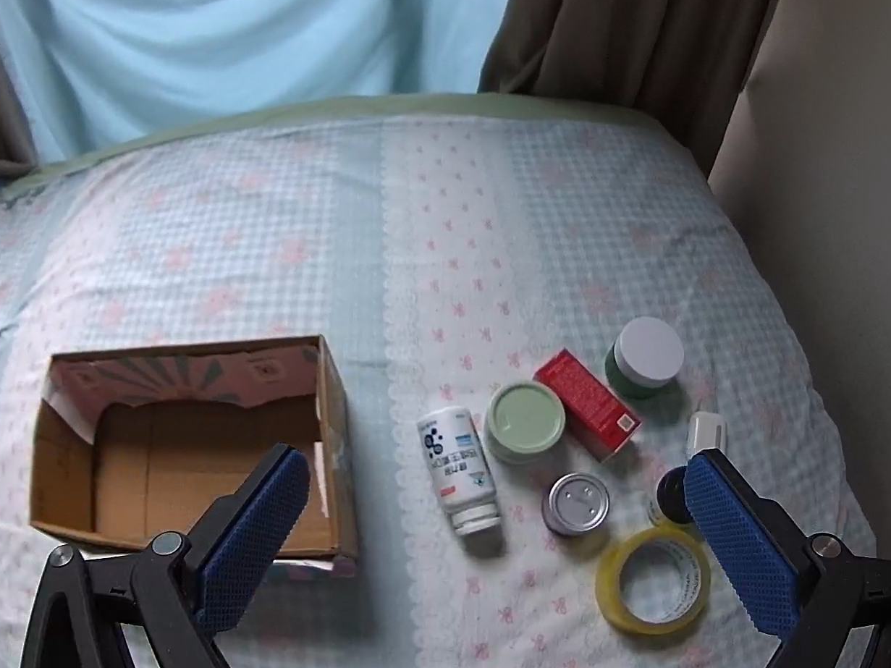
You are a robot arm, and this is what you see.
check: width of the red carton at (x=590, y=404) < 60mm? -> yes
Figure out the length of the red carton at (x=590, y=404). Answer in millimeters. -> 104mm
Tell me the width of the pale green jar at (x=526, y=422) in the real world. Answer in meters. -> 0.070m
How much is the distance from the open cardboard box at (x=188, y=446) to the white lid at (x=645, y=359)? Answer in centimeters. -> 45.4cm
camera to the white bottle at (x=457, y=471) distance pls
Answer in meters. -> 0.339m
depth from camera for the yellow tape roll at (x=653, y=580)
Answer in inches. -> 13.2in
